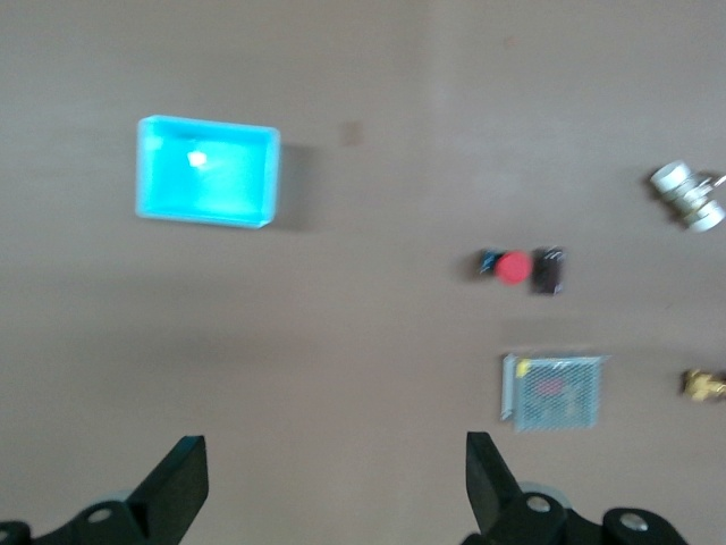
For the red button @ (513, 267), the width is 4.6 cm.
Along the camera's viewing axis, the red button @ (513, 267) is 55.7 cm out.
